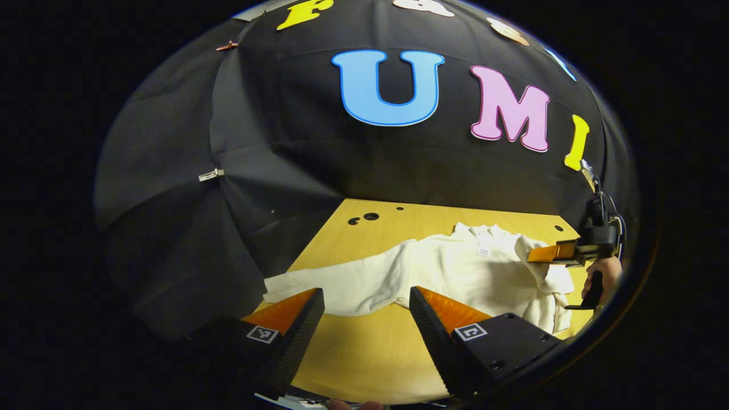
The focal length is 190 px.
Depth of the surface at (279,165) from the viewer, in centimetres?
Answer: 65.7
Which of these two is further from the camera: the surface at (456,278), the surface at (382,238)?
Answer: surface at (382,238)
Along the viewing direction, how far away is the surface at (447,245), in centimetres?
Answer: 44.8
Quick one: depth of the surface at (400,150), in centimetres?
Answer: 56.5
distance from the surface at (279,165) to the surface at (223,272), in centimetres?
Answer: 52.3
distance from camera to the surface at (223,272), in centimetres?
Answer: 48.1
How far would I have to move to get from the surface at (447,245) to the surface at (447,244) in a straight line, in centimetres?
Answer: 0.7
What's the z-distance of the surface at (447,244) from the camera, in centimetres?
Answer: 45.4
